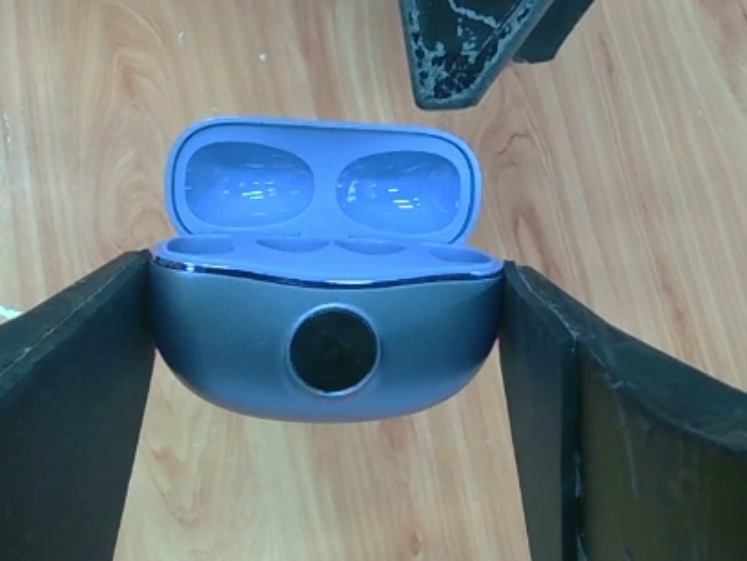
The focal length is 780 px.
The span of the blue charging case from edge to edge is 6 cm.
The distance from the camera to the blue charging case is 13 cm.
